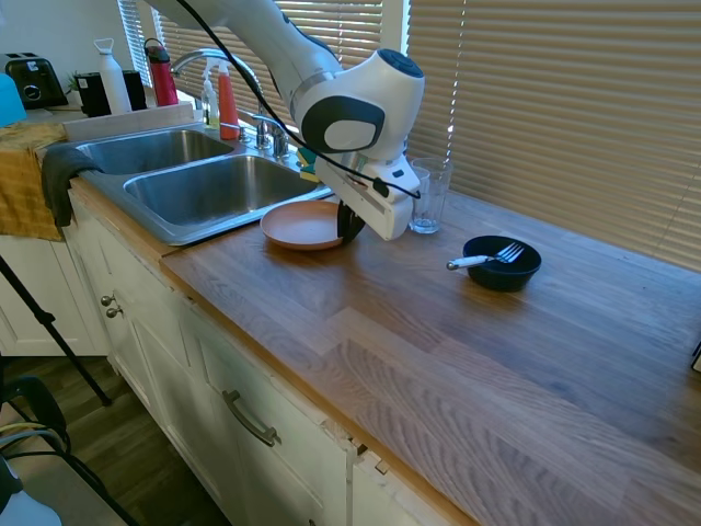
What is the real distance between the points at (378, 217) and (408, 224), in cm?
4.7
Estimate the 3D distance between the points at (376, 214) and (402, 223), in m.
0.046
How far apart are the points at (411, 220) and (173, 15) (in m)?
0.409
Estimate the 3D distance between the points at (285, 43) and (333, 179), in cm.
22.6
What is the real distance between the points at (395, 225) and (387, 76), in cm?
21.0
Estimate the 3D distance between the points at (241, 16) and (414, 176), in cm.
30.7
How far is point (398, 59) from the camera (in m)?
0.527
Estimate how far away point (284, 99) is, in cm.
57.2
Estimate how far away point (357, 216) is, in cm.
71.9
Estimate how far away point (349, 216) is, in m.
0.747
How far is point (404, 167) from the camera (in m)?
0.641
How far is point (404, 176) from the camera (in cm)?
63.1
